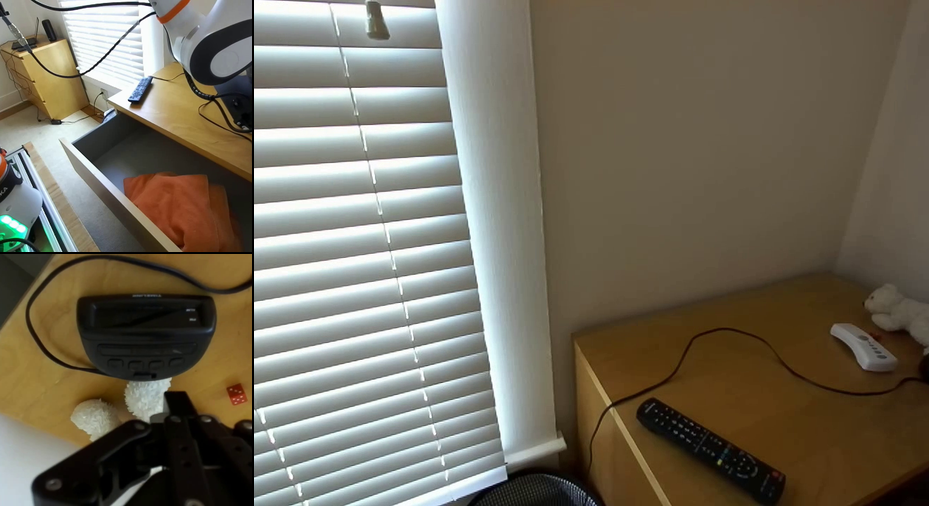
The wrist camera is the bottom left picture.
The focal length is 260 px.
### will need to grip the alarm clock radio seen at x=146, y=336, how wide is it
9.1 centimeters

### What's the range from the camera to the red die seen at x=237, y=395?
26.7 centimeters

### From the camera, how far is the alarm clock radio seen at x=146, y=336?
17.2 centimeters

